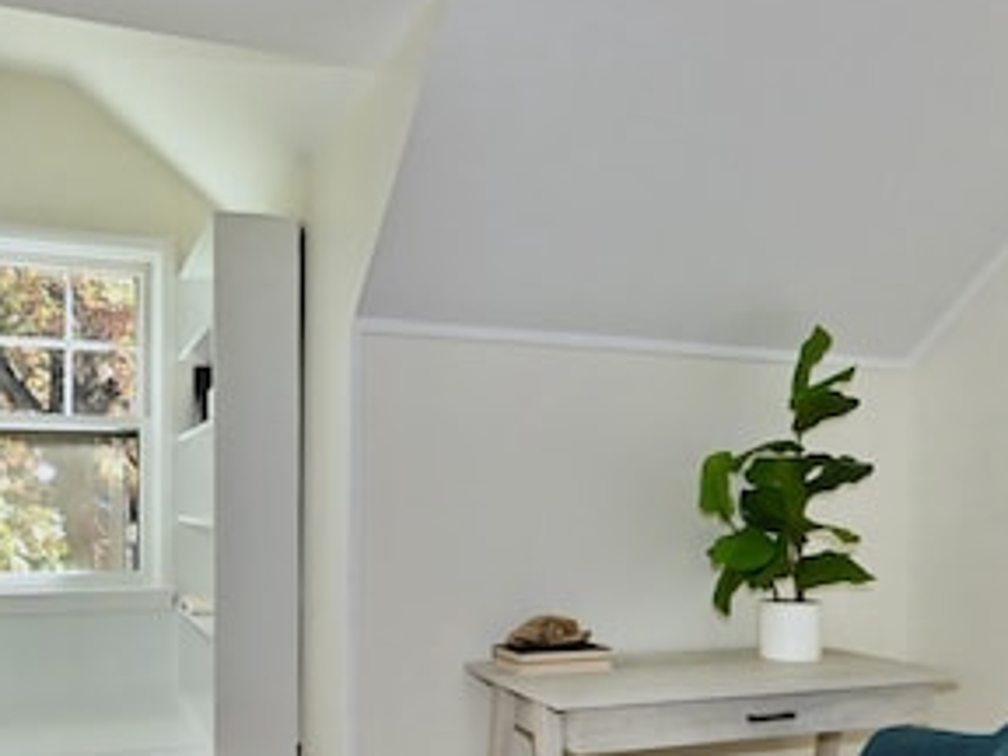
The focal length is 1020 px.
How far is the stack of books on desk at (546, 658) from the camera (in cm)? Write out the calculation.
Edges: (493, 658), (614, 658)
True size ≈ 30.5 cm
Size in pixels = 614 - 493 = 121 px
Distance = focal length * true size / size in pixels = 1020 * 30.5 / 121 = 257.1 cm
